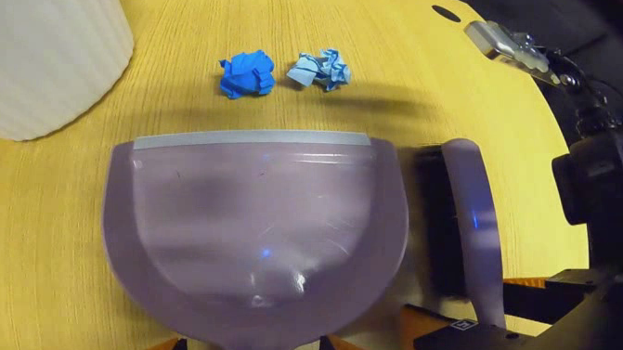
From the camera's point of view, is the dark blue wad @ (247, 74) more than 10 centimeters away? yes
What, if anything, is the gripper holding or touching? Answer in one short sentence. It appears to be holding a purplish dustpan-like scoop.
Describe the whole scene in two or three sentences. A yellow wood-grain table with a curved edge fills most of the view, with two crumpled wads, one dark blue and one light blue, near the top. A purplish scoop lies in front of them, with another purplish piece with dark material behind it to its right. Part of a white, ribbed container is at the upper left, and a metal clamp and dark equipment are at the right.
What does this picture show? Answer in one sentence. A purplish dustpan-like scoop with a pale front edge rests on a yellow wooden tabletop near two crumpled blue wads.
